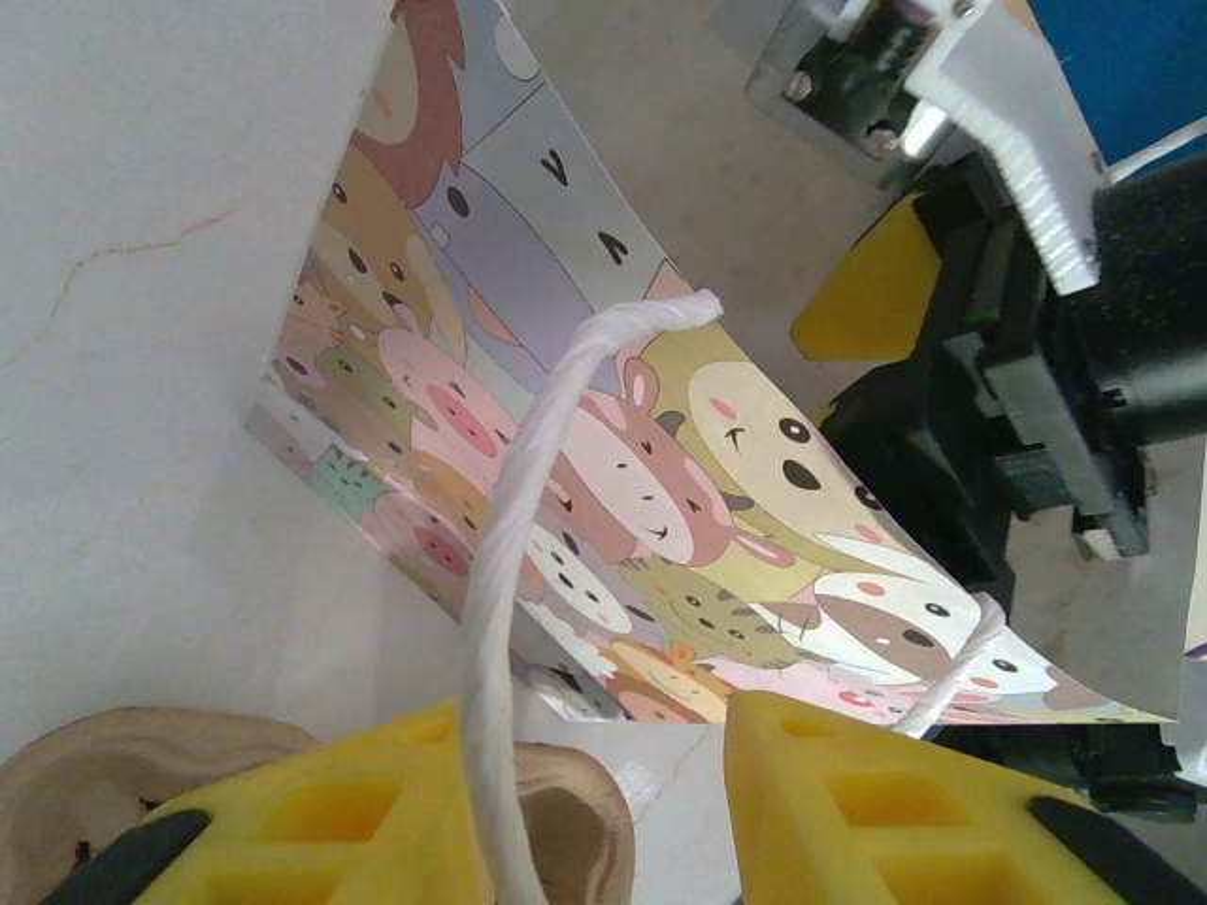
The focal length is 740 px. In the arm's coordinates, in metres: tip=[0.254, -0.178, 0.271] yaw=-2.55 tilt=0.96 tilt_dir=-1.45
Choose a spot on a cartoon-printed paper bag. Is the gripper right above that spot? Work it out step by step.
Cartoon-printed paper bag: at (710, 555)
Spot straight below the gripper: (275, 737)
Gap right in the picture: about 0.059 m
Gap up in the picture: about 0.039 m
Picture right, in the arm's axes = (cos(yaw), sin(yaw)) = (cos(-2.55), sin(-2.55)) = (-0.830, -0.558)
Picture up, in the arm's axes = (-sin(yaw), cos(yaw)) = (0.558, -0.830)
Move = gap right * picture right + gap up * picture up = 0.059 * (-0.830, -0.558) + 0.039 * (0.558, -0.830) = (-0.027, -0.065) m
Goal = tip + move = (0.254, -0.178) + (-0.027, -0.065) = (0.227, -0.243) m
Length of the move = sqrt((-0.027)^2 + (-0.065)^2) = 0.070 m
Lined up (within 0.02 m)? 0.070 >= 0.02, so no
